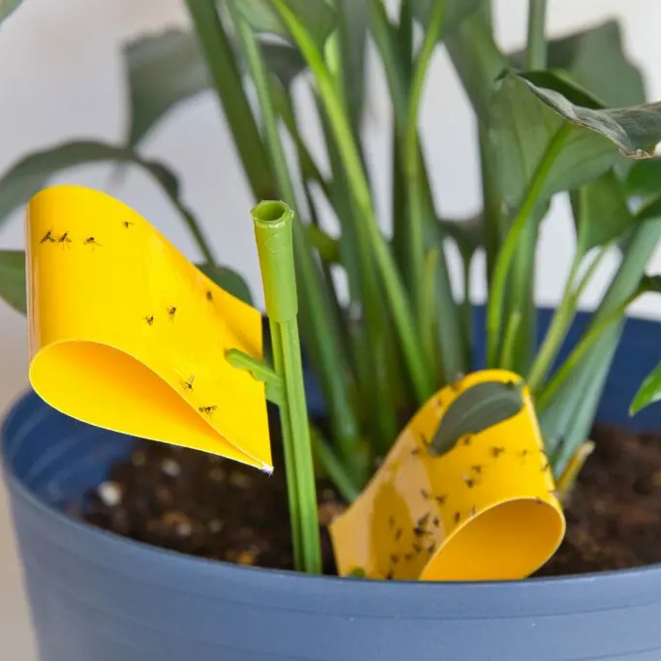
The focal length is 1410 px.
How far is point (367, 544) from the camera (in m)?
0.389
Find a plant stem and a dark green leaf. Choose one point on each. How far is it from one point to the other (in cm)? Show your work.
Plant stem: at (307, 264), depth ≈ 39.2 cm
Dark green leaf: at (3, 209), depth ≈ 42.1 cm
Difference across the image ≈ 9.3 cm
Depth difference = 42.1 - 39.2 = 2.9 cm
Distance = sqrt(difference across the image^2 + depth difference^2) = sqrt(9.3^2 + 2.9^2) = 9.7 cm
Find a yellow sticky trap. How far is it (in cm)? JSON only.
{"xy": [136, 330], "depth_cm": 30.7}
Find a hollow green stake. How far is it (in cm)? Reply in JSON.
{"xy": [286, 375], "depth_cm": 33.7}
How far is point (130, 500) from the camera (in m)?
0.461
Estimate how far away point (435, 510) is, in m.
0.369
